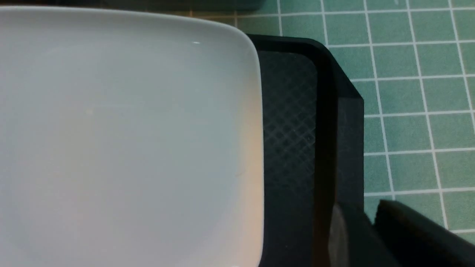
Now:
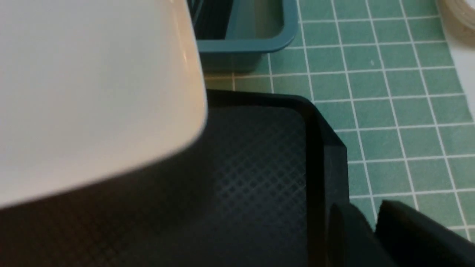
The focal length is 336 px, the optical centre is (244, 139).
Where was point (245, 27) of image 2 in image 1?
out of view
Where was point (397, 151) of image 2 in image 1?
[418, 104]
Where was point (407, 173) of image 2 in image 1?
[427, 128]
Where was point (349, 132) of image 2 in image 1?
[366, 82]
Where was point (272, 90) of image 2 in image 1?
[280, 32]
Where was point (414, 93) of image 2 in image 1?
[442, 38]
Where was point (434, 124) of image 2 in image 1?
[462, 74]
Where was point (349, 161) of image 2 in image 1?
[365, 115]
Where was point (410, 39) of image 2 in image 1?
out of view
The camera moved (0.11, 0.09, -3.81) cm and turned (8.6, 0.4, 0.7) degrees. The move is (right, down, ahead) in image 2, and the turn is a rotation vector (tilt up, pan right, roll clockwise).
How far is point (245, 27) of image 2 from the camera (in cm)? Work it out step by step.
In image 1: out of view, so can't triangulate
Estimated depth: about 44.3 cm
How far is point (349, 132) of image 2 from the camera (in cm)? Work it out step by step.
In image 1: (366, 82)
Lens distortion: small
Corrected for the turn = (366, 82) rotated by (-8.6, -0.4, -0.7) degrees = (361, 132)
Shift in x = 361 - 349 = 12 px
Pixels from centre = 361 - 244 = 117 px
Depth = (focal length * move right - pixels from centre * move ahead) / shift = (336 * 0.11 - 117 * (-3.81)) / 12 = (36.96 - (-445.77)) / 12 = 482.73 / 12 = 40.2 cm
